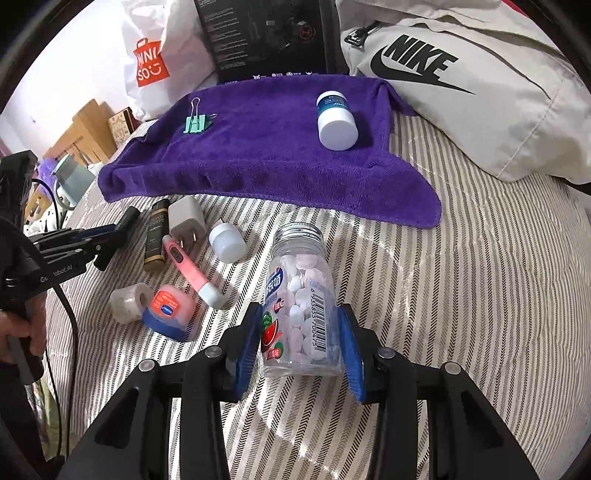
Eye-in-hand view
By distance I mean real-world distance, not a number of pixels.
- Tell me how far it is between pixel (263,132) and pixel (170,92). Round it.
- approx. 11 inches
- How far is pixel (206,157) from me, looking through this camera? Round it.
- approx. 9 inches
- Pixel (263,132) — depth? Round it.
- approx. 9 inches
